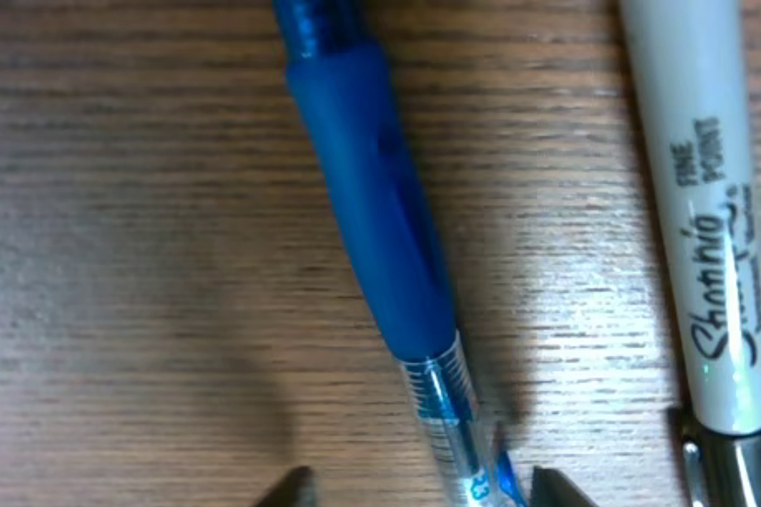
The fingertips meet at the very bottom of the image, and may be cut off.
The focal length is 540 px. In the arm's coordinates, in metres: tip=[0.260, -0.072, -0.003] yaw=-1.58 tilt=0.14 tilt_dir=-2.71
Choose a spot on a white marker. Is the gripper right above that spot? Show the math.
White marker: at (683, 32)
Where the gripper would land: (422, 455)
Error right in the image: about 0.026 m
Error up in the image: about 0.073 m
Image right, in the arm's axes = (cos(yaw), sin(yaw)) = (cos(-1.58), sin(-1.58)) = (-0.009, -1.000)
Image up, in the arm's axes = (-sin(yaw), cos(yaw)) = (1.000, -0.009)
Move = error right * image right + error up * image up = 0.026 * (-0.009, -1.000) + 0.073 * (1.000, -0.009) = (0.073, -0.027) m
Target = tip + move = (0.260, -0.072) + (0.073, -0.027) = (0.333, -0.099) m
Length of the move = sqrt(0.073^2 + (-0.027)^2) = 0.078 m
Lined up (within 0.02 m)? 0.078 >= 0.02, so no
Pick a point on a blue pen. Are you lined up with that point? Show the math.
Blue pen: at (337, 60)
Where the gripper would land: (422, 455)
Error right in the image: about -0.010 m
Error up in the image: about 0.071 m
Image right, in the arm's axes = (cos(yaw), sin(yaw)) = (cos(-1.58), sin(-1.58)) = (-0.009, -1.000)
Image up, in the arm's axes = (-sin(yaw), cos(yaw)) = (1.000, -0.009)
Move = error right * image right + error up * image up = -0.010 * (-0.009, -1.000) + 0.071 * (1.000, -0.009) = (0.071, 0.009) m
Target = tip + move = (0.260, -0.072) + (0.071, 0.009) = (0.331, -0.063) m
Length of the move = sqrt(0.071^2 + 0.009^2) = 0.072 m
Lined up (within 0.02 m)? 0.072 >= 0.02, so no
